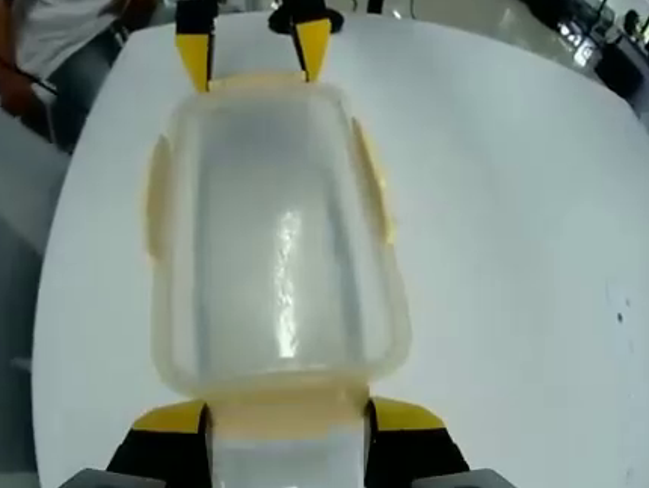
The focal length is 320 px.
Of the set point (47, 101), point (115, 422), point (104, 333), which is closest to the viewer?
point (115, 422)

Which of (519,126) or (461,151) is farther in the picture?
(519,126)

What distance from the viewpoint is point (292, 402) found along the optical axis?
11.9 cm

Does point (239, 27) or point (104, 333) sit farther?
point (239, 27)

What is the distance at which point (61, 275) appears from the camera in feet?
0.660

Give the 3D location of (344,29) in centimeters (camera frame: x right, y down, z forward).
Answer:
(3.8, -30.1, 37.7)

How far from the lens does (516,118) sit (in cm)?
34.4

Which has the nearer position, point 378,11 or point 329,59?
point 329,59

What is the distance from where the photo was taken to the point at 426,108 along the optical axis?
12.58 inches

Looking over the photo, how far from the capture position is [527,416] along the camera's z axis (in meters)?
0.199

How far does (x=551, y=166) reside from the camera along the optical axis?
31.7 centimetres

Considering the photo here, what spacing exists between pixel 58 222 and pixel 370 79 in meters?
0.360

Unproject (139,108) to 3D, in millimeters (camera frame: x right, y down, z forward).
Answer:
(-196, -151, 283)

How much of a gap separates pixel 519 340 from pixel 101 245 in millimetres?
358

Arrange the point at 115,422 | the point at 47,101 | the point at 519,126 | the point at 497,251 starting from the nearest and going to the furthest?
the point at 115,422
the point at 497,251
the point at 519,126
the point at 47,101

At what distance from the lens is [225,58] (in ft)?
1.070

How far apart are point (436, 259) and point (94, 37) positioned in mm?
862

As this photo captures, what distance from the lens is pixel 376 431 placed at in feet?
0.278

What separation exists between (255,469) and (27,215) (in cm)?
29.5

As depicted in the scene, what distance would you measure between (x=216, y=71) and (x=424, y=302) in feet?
1.057

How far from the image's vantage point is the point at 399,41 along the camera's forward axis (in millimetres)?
379

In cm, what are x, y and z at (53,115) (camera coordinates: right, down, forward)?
(-62.1, -31.2, 50.1)

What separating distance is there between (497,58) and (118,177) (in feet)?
1.871
